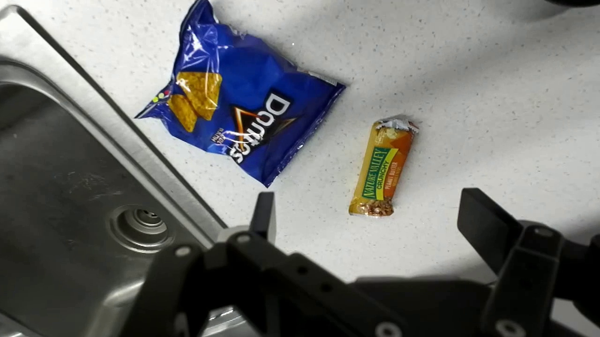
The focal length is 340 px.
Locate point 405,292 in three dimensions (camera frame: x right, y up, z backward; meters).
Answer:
(0.027, -0.034, -0.090)

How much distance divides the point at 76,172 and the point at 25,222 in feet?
0.491

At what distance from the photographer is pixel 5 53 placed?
0.309m

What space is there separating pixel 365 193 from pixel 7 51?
36.8 cm

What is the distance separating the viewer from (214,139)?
1.095 ft

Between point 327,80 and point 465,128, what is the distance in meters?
0.163

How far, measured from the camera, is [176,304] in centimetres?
8.4

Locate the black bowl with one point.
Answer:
(574,1)

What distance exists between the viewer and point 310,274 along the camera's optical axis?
88mm

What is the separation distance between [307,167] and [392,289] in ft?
0.976

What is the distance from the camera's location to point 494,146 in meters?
0.378

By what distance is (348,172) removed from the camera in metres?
0.392

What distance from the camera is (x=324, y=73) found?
327mm

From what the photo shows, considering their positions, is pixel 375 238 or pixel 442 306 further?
pixel 375 238

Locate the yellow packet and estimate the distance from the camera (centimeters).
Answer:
[384, 168], 35.9 centimeters

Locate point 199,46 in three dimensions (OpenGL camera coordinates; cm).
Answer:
(-8.5, 9.6, -27.9)

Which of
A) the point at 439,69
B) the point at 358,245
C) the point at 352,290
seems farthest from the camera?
the point at 358,245

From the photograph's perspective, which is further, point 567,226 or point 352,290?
point 567,226

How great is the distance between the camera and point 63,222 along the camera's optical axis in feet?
1.946
